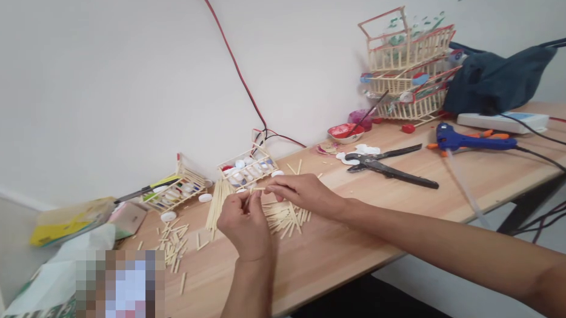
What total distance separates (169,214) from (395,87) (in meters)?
0.68

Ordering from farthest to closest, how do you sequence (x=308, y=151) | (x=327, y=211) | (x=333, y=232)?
(x=308, y=151), (x=333, y=232), (x=327, y=211)

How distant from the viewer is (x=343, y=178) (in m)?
0.43

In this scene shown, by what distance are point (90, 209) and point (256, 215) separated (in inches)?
17.00

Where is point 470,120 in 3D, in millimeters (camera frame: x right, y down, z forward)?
(431, -119, 438)

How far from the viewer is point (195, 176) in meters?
0.48

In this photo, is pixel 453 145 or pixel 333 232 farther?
pixel 453 145

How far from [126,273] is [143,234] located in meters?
0.12

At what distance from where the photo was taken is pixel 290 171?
0.51 m

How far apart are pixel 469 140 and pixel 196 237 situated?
1.985 ft

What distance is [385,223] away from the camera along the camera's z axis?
26.5 cm

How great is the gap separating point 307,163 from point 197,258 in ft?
1.14

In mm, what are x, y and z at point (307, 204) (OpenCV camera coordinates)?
(37, 91, 293)

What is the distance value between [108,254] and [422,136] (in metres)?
0.75

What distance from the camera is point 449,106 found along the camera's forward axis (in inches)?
17.74

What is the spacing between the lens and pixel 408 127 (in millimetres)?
490

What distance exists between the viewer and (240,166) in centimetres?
50.2

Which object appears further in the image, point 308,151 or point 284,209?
point 308,151

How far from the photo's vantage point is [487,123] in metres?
0.41

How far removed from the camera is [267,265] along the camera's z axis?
26.7cm

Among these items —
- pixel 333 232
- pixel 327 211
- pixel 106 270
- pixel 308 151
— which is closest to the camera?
pixel 327 211

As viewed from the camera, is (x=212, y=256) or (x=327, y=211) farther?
(x=212, y=256)

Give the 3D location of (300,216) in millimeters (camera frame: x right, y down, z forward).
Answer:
(33, 145, 372)
